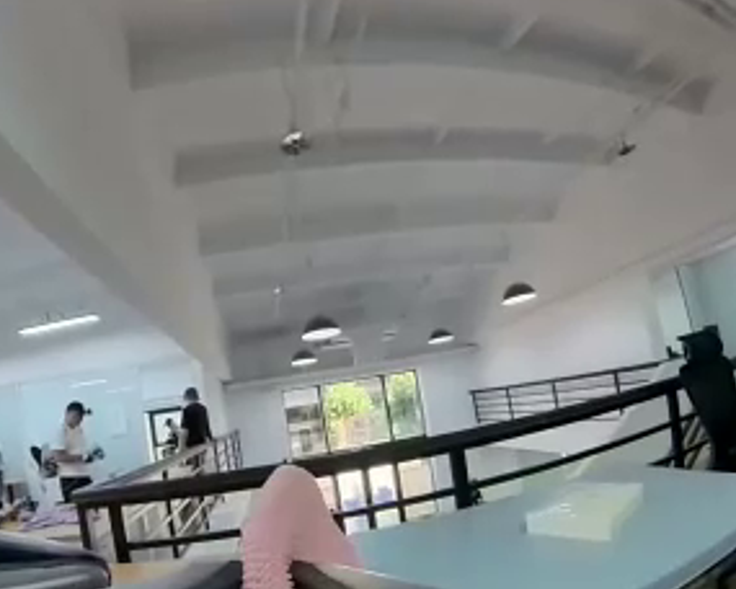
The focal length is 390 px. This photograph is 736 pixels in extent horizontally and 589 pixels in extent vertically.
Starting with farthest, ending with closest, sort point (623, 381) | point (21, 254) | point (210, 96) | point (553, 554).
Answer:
1. point (623, 381)
2. point (21, 254)
3. point (210, 96)
4. point (553, 554)

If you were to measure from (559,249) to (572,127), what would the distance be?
226.4 cm

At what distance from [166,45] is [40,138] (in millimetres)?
1759

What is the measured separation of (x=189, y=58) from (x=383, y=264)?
16.832 feet

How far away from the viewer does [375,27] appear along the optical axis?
9.318ft

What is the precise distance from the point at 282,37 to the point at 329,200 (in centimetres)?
267.1

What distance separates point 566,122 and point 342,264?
4.05 meters

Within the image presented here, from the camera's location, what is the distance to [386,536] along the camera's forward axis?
1.20 metres

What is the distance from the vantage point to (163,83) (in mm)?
2456

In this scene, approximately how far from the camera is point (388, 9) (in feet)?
8.84

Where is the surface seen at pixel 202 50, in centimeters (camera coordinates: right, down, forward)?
(-109.9, -184.3, 254.1)

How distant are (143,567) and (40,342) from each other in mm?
5960

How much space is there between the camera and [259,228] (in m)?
5.44

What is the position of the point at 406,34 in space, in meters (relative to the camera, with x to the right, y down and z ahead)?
(0.380, -2.049, 2.976)

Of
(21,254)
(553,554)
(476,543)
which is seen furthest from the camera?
(21,254)

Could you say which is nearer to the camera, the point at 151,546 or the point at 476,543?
the point at 476,543

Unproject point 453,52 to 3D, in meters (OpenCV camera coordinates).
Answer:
(0.753, -1.962, 3.110)

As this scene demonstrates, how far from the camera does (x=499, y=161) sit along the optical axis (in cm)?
500.1

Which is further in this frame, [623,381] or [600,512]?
[623,381]

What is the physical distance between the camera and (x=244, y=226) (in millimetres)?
5341

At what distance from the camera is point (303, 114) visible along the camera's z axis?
366.4cm

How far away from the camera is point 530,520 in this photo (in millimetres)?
1046

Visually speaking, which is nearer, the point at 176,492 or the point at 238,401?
the point at 176,492
